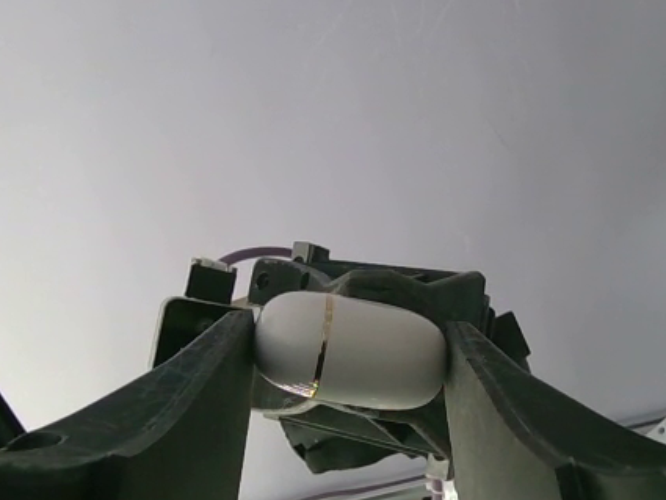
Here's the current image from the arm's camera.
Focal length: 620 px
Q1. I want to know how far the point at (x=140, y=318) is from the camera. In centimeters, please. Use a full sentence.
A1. From the lens, the point at (x=140, y=318) is about 77 centimeters away.

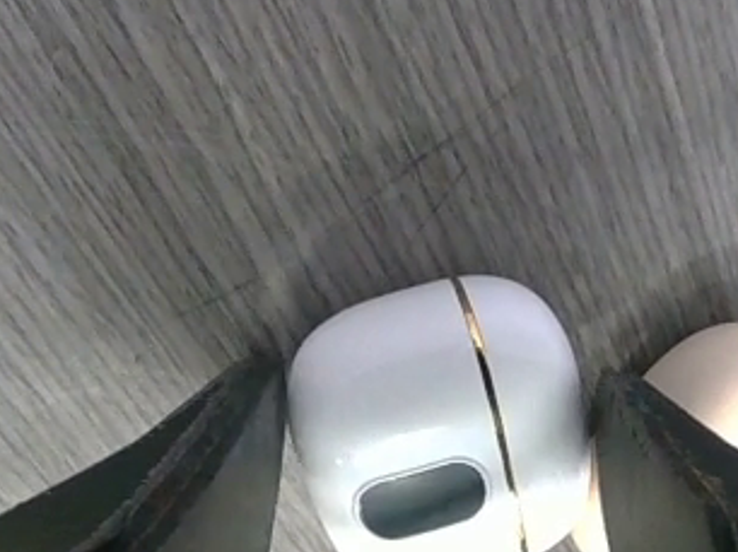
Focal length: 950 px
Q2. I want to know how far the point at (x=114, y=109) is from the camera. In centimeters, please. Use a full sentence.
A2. From the lens, the point at (x=114, y=109) is about 13 centimeters away.

